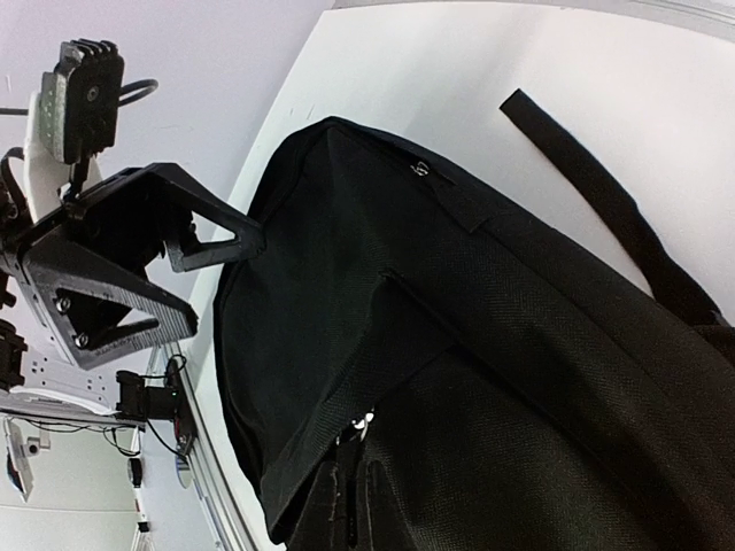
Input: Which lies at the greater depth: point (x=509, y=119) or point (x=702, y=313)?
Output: Point (x=509, y=119) is further.
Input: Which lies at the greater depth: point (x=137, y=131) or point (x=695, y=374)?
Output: Point (x=137, y=131) is further.
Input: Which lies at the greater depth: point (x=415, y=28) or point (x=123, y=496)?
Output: Point (x=123, y=496) is further.
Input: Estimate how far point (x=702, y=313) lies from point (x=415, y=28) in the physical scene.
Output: Around 418 mm, point to point.
